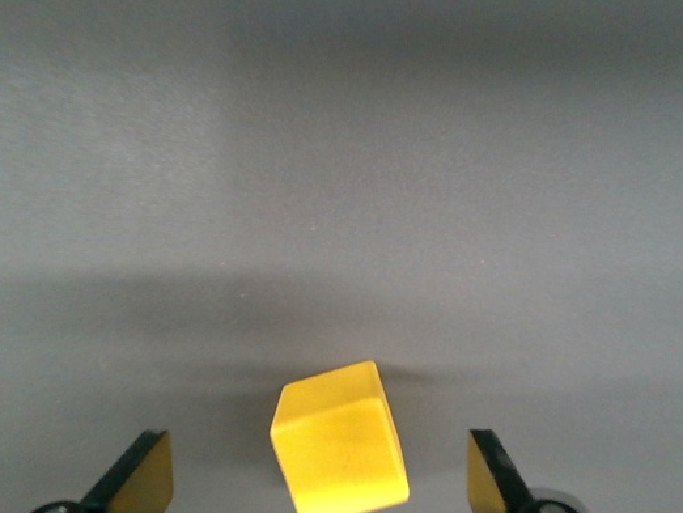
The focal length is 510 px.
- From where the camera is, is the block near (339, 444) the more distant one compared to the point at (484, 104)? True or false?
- False.
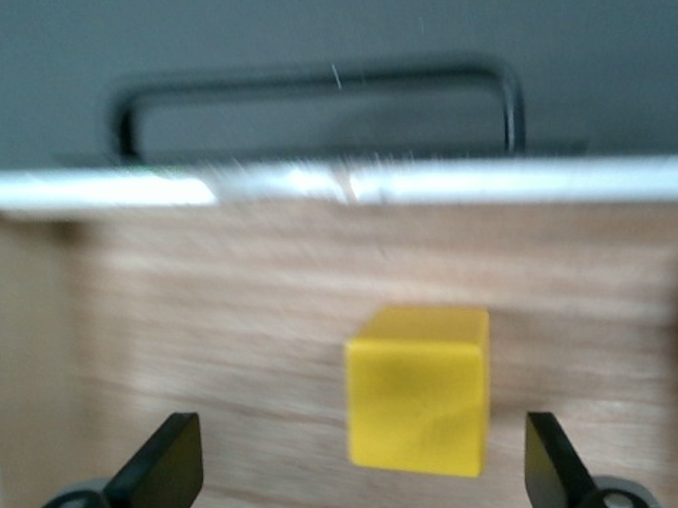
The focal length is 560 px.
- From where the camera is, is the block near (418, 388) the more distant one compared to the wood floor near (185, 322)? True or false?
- False.
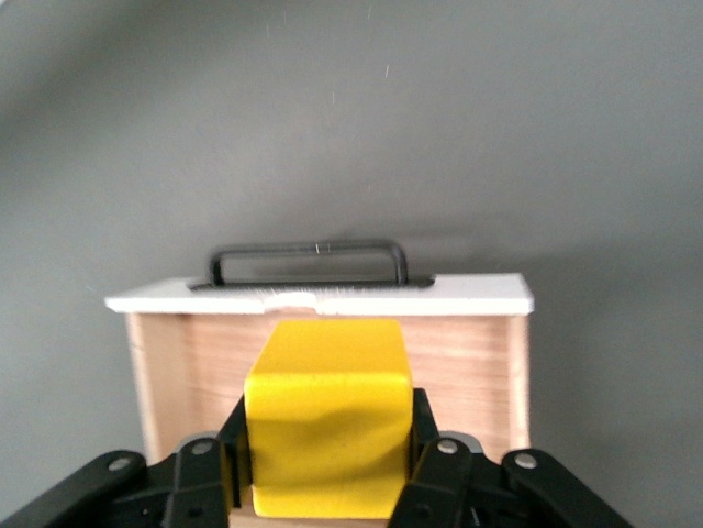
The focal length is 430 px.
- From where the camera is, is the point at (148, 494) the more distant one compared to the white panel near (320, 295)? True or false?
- False.
